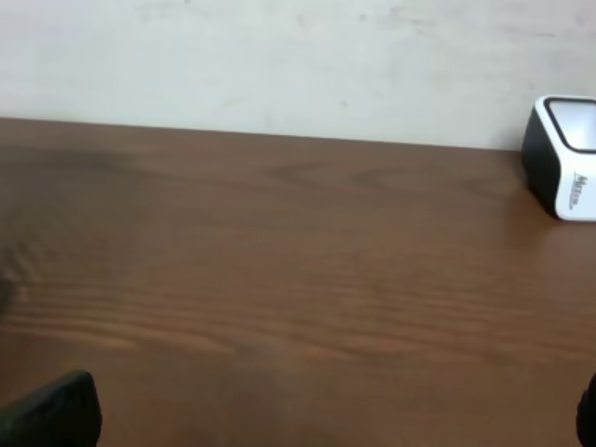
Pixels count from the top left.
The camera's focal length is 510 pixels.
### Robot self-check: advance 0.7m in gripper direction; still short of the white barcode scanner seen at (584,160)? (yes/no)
No.

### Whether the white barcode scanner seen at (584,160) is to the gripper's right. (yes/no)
Yes.

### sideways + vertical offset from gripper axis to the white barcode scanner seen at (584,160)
0.225m right, 0.080m down.

